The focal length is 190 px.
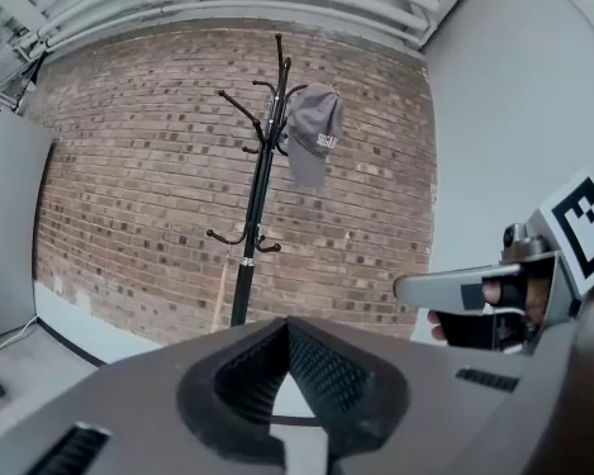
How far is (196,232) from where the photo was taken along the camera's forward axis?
2.968 feet

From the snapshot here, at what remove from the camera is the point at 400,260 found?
1032mm

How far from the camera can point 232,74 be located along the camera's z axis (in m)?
0.886

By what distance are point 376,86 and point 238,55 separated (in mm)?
922

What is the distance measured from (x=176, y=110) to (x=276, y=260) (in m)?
1.045

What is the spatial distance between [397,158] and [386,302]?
833 millimetres

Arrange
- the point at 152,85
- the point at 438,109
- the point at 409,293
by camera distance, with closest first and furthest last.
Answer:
the point at 409,293 → the point at 152,85 → the point at 438,109

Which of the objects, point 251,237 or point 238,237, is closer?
point 251,237

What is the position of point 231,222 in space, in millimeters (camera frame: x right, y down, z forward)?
(-330, -74, 923)

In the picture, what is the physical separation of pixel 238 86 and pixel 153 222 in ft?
3.011

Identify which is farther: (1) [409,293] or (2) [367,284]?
(2) [367,284]

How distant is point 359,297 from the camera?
100.9cm

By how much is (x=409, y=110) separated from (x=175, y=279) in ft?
5.762

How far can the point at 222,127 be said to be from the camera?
0.897 metres

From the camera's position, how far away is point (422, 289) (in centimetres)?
14.0

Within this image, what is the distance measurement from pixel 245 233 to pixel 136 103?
1.209 metres

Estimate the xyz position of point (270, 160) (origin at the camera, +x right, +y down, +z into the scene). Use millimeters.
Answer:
(-92, -272, 634)

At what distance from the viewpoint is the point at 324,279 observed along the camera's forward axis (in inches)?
38.76

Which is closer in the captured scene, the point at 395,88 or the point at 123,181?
the point at 123,181

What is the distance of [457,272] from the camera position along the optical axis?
0.119 meters

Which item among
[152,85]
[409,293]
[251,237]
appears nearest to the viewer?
[409,293]

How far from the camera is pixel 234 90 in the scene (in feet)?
2.932

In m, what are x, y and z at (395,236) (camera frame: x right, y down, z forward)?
(0.557, -0.002, 1.023)
